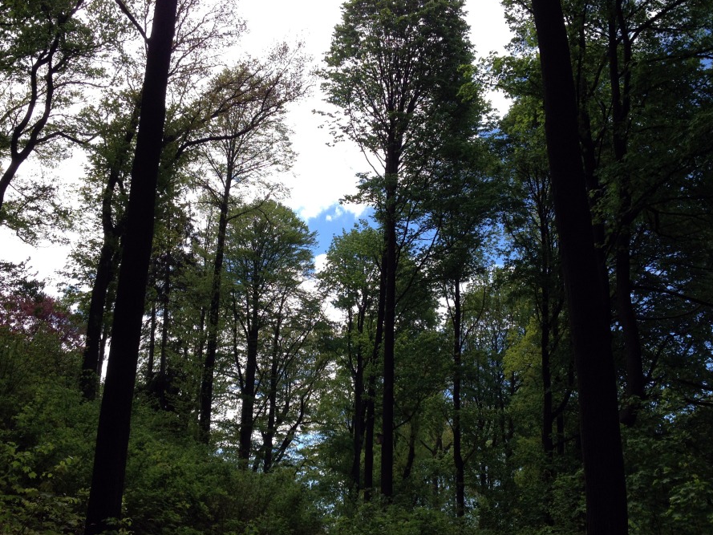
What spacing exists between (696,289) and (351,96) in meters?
11.4

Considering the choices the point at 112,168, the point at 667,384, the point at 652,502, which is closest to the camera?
the point at 652,502

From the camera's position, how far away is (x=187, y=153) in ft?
54.8

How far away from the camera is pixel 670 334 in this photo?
14525 millimetres

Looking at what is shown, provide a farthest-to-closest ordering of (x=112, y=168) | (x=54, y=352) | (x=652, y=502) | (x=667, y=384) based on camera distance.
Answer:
(x=112, y=168) > (x=54, y=352) > (x=667, y=384) > (x=652, y=502)

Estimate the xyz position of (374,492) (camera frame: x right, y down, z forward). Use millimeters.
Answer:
(530, 6750, 15375)

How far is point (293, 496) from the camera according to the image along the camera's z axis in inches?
422

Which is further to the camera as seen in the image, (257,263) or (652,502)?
(257,263)

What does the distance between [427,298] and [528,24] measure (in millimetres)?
10279

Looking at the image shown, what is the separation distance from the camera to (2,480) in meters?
5.77

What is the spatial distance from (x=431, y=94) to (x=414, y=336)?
11957 mm

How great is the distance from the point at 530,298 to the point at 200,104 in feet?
40.3

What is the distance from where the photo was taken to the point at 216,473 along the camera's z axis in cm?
1020

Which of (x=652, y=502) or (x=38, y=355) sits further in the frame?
(x=38, y=355)

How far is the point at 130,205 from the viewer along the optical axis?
6357 millimetres

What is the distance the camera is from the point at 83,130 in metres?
17.7

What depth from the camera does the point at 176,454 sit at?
10.2 m

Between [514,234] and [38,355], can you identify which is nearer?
[38,355]

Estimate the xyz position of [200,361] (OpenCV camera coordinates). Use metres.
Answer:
(-5.97, 3.60, 19.66)

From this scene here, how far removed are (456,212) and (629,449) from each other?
9.50m

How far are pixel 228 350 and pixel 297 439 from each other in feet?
19.1

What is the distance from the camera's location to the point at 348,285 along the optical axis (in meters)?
24.3

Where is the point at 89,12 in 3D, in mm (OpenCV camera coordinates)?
(-8237, -7861, 15997)
